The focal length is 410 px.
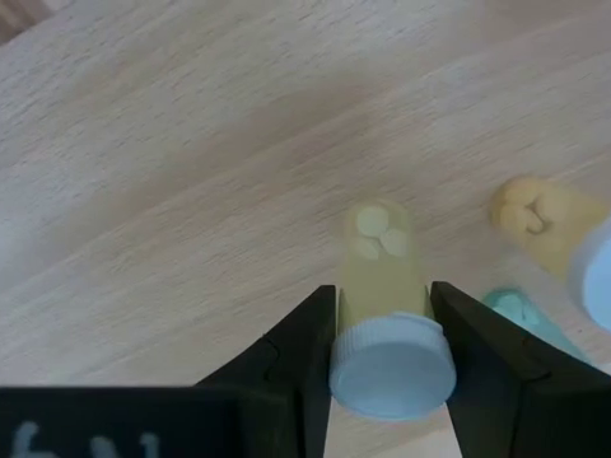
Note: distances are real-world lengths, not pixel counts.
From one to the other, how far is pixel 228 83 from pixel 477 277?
10.6 centimetres

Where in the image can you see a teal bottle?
(522, 316)

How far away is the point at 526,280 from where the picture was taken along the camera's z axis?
141mm

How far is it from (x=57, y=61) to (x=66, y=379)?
0.385ft

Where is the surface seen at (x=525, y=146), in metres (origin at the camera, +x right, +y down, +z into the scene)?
(0.071, -0.026, 0.127)

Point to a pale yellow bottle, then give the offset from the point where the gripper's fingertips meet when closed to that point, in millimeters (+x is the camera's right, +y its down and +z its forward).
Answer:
[385, 331], offset (-6, 1, -30)

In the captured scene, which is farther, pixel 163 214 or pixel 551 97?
pixel 163 214

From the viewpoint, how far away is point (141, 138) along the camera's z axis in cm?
13.7

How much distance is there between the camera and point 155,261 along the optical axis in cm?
15.0

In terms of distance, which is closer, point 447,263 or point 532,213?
point 532,213

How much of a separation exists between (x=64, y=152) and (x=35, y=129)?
0.011m

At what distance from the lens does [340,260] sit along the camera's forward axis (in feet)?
0.473

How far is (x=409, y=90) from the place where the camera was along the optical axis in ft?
0.410

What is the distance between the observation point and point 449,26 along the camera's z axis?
118mm

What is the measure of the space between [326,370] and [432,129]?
0.270 feet

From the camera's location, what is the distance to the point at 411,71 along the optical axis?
0.404 feet

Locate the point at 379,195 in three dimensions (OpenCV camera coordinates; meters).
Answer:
(0.025, -0.011, 0.136)

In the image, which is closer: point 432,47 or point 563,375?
point 563,375

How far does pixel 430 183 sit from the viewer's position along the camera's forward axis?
13.3 centimetres

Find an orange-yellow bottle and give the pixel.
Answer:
(592, 248)
